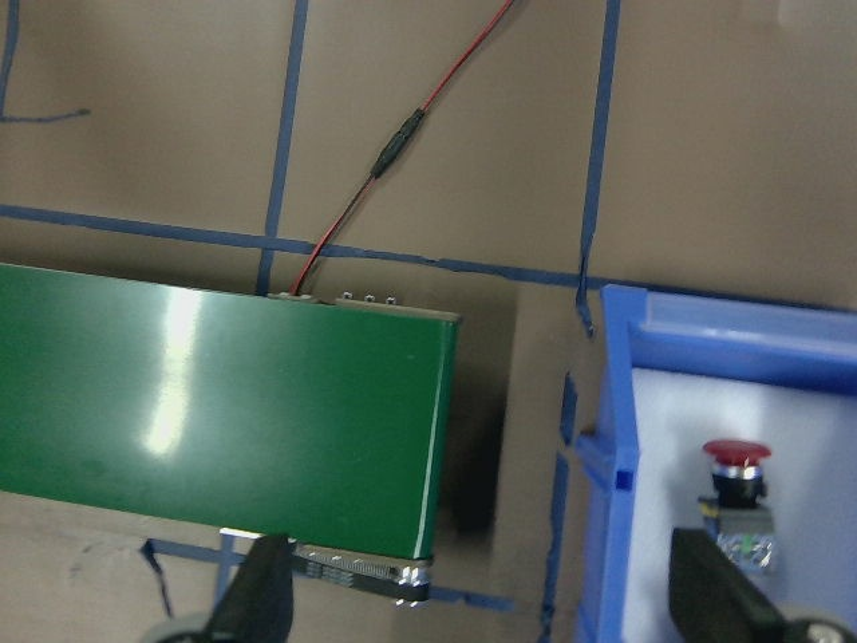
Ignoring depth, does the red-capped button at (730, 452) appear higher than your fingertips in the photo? yes
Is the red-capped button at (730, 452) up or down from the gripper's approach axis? down
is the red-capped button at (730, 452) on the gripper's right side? yes
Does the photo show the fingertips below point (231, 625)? no
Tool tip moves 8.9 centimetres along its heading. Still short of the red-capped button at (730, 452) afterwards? yes
